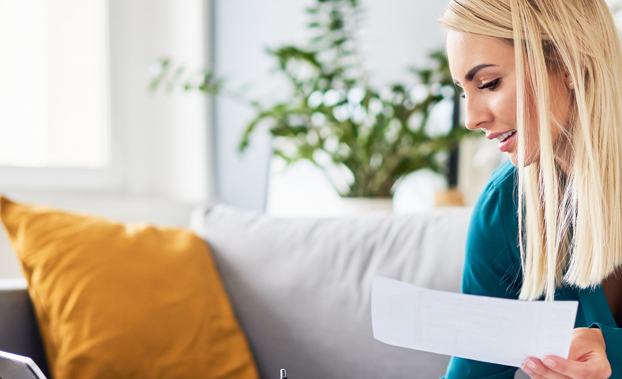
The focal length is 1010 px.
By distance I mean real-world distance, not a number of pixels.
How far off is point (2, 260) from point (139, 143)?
2.71 feet

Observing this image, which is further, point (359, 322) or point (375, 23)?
point (375, 23)

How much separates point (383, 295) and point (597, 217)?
1.05 feet

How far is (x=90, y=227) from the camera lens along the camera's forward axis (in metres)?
2.14

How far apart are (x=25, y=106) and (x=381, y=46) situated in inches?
45.1

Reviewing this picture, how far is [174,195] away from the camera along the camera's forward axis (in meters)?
3.56

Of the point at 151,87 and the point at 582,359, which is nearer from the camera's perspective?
the point at 582,359

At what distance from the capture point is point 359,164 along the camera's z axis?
2831 mm

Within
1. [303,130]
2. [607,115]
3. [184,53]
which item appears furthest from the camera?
[184,53]

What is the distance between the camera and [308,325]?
6.82 feet

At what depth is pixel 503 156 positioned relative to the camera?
2.82 metres

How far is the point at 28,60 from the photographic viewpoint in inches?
128

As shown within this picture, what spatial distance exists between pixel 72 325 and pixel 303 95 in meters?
1.15

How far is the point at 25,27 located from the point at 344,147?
44.3 inches

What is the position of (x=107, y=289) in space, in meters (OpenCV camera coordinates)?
(-0.41, 0.20, 2.03)

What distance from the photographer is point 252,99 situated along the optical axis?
3.44 metres

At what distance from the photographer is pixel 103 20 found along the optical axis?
3478mm

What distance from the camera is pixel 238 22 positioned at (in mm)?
3508

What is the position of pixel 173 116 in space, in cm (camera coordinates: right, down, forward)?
(-48, -26, 356)

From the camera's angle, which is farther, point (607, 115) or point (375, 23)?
point (375, 23)

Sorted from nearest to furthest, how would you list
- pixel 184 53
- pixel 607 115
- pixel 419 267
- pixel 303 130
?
pixel 607 115 < pixel 419 267 < pixel 303 130 < pixel 184 53

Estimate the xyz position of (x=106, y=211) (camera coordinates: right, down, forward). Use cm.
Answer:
(-65, 7, 323)

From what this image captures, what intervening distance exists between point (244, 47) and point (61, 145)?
0.70m
